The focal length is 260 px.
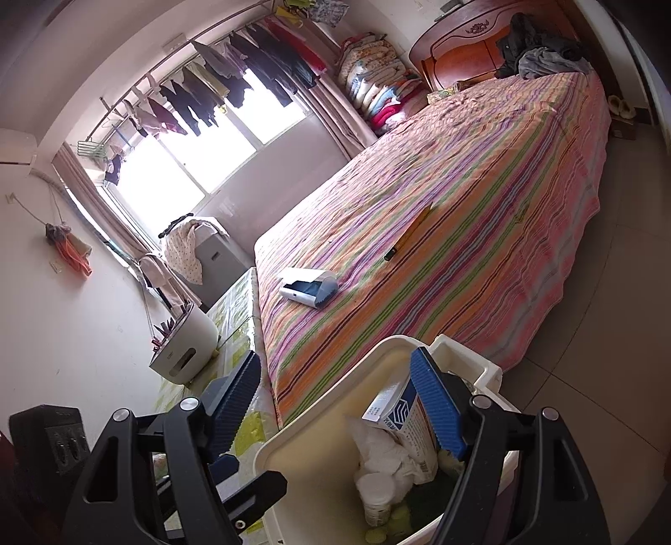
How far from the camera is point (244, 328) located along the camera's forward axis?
0.565 m

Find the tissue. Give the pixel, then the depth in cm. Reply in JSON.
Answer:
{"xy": [386, 457], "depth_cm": 20.5}

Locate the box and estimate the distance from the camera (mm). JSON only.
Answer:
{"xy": [399, 415], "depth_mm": 197}

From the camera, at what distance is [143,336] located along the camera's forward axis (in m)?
1.146

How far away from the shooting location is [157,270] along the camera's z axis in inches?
58.06

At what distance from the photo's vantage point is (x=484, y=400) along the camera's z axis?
7.0 cm

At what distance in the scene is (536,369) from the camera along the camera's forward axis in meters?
0.434

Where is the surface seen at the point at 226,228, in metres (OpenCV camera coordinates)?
(-1.169, -0.606, 2.543)

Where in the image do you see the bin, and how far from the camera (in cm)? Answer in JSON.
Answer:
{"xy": [319, 424], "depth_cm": 23.2}

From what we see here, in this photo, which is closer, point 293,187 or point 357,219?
point 357,219

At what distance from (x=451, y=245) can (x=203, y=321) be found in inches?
22.24

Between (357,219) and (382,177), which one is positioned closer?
(357,219)

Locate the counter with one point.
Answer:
[235,302]

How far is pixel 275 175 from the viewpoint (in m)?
2.553

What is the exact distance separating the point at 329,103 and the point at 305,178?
903 millimetres

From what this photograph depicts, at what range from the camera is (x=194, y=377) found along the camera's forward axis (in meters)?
0.568

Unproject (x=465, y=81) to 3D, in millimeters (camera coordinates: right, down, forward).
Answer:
(949, -1483, 1257)

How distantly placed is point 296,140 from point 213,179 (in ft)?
3.283

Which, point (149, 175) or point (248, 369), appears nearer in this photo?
point (248, 369)

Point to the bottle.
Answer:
(378, 499)

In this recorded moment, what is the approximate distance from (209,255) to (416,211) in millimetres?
2038

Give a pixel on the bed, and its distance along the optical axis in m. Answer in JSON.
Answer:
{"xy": [461, 218], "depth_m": 0.344}

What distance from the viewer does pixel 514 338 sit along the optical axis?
1.338 feet
